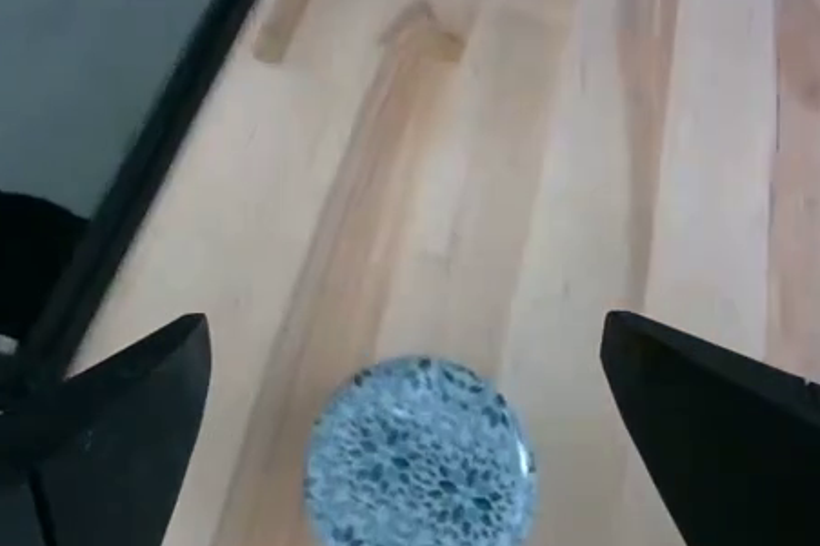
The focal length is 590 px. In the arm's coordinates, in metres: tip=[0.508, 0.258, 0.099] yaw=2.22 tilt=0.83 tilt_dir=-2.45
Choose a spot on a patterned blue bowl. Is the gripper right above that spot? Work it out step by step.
Patterned blue bowl: pixel (419, 481)
Spot straight below the gripper: (415, 406)
Offset right in the image ≈ 0.000 m
Offset up in the image ≈ -0.019 m
Image right, in the arm's axes = (cos(yaw), sin(yaw)) = (cos(2.22), sin(2.22)) = (-0.605, 0.797)
Image up, in the arm's axes = (-sin(yaw), cos(yaw)) = (-0.797, -0.605)
Move = offset right * image right + offset up * image up = 0.000 * (-0.605, 0.797) + (-0.019) * (-0.797, -0.605) = (0.015, 0.011) m
Goal = tip + move = (0.508, 0.258) + (0.015, 0.011) = (0.523, 0.269) m
Distance to move = sqrt(0.015^2 + 0.011^2) = 0.019 m
Lined up (within 0.02 m)? 0.019 < 0.02, so yes
